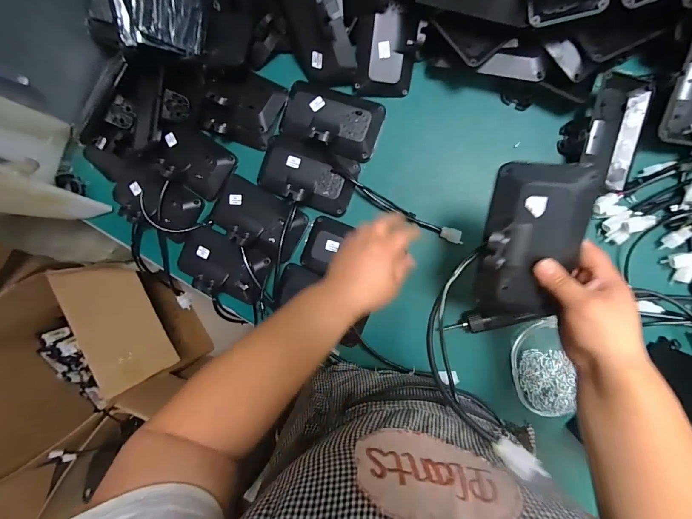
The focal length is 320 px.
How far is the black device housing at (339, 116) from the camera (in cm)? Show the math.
Edge pixels: (286, 105), (378, 136)
Actual size ≈ 15.0 cm
Size in pixels = √((378 − 286)² + (136 − 105)²) = 97 px
Distance from the camera = focal length × actual size / size in pixels = 320 × 15.0 / 97 = 49.5 cm
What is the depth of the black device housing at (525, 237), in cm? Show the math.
Edge pixels: (555, 164), (518, 315)
Actual size ≈ 15.7 cm
Size in pixels = √((555 − 518)² + (315 − 164)²) = 155 px
Distance from the camera = focal length × actual size / size in pixels = 320 × 15.7 / 155 = 32.4 cm
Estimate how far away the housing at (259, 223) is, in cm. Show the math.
Edge pixels: (218, 197), (299, 241)
Actual size ≈ 15.0 cm
Size in pixels = √((299 − 218)² + (241 − 197)²) = 92 px
Distance from the camera = focal length × actual size / size in pixels = 320 × 15.0 / 92 = 52.2 cm
